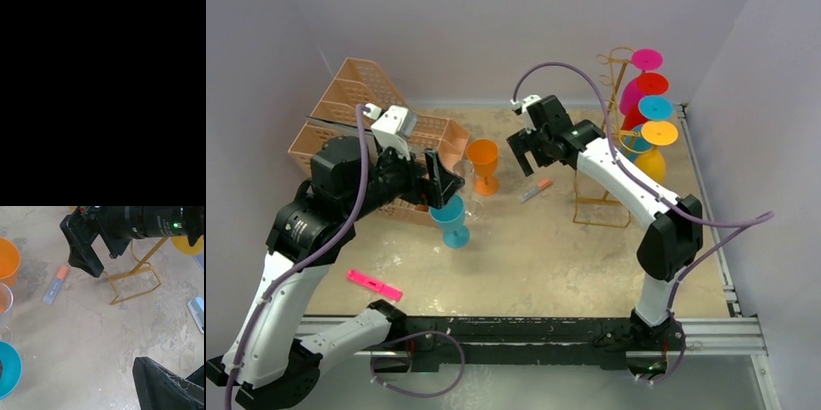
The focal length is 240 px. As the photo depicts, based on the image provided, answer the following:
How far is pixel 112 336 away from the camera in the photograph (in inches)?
23.58

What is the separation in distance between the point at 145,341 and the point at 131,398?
153 mm

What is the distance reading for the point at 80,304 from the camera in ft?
1.97

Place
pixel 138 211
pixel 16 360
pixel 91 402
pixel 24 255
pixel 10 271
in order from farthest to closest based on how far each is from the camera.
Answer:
pixel 24 255 > pixel 91 402 > pixel 10 271 > pixel 16 360 > pixel 138 211

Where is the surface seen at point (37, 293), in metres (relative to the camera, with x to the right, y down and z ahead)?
(-0.157, -0.036, 0.566)

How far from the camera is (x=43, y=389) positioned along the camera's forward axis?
0.48m

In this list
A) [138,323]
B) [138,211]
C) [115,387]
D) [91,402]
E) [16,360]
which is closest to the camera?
[138,211]

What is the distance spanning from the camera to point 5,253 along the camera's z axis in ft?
1.40

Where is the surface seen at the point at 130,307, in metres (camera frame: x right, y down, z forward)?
(0.075, -0.002, 0.653)

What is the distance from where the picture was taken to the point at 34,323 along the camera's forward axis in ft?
1.75

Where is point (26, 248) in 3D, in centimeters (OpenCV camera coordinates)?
(-19.4, -15.2, 60.2)

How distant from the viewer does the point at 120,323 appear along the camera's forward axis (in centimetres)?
62.1

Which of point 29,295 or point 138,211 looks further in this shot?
point 29,295

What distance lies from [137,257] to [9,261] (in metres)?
0.41

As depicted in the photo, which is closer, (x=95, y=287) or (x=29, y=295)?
(x=29, y=295)

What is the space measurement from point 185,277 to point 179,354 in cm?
26.0

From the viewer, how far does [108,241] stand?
1.117 ft

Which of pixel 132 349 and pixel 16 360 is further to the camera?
pixel 132 349

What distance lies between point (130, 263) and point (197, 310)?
24.2 centimetres

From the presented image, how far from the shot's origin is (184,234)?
0.28 m

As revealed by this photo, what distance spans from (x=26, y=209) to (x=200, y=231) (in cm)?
52.5

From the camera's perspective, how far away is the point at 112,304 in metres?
0.63

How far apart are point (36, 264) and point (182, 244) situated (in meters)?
0.35
